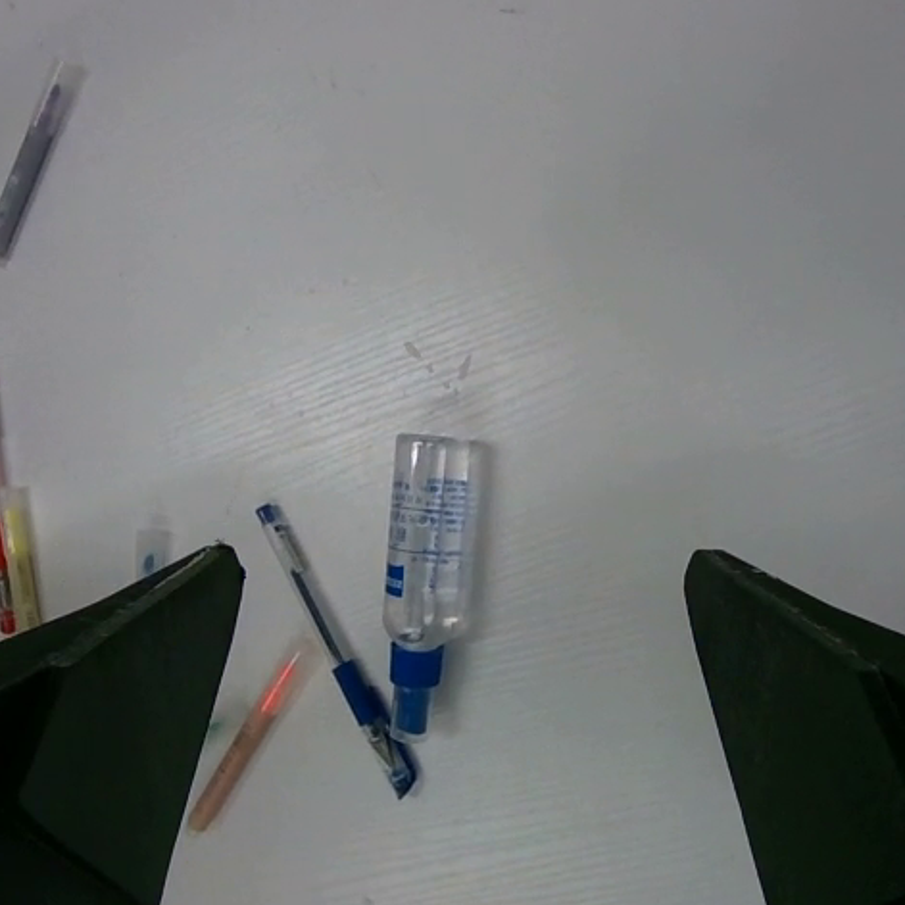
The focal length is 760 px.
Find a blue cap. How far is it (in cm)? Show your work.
Pixel: (415, 671)
Edges: (416, 652), (416, 736)
Size in pixels = 736 - 652 = 84 px
Real size ≈ 3.7 cm
Depth = focal length × real size / size in pixels = 760 × 3.7 / 84 = 33.5 cm
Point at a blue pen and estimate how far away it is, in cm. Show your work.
Pixel: (364, 700)
Edges: (262, 506), (410, 788)
Size in pixels = √((410 - 262)² + (788 - 506)²) = 318 px
Real size ≈ 14.7 cm
Depth = focal length × real size / size in pixels = 760 × 14.7 / 318 = 35.1 cm
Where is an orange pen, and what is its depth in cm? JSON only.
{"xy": [293, 671], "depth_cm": 36.3}
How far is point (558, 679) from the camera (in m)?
0.32
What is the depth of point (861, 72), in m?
0.28
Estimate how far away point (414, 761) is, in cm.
34.2
